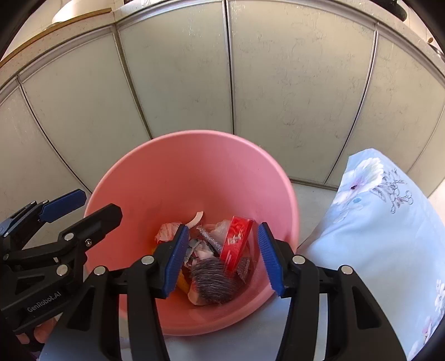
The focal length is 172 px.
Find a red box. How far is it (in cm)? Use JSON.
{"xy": [237, 241], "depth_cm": 22.6}
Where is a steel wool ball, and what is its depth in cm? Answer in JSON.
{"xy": [214, 280], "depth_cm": 20.6}
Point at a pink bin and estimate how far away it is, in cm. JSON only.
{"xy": [194, 134], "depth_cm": 21.3}
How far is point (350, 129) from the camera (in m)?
0.420
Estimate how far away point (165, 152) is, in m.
0.224
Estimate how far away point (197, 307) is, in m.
0.201
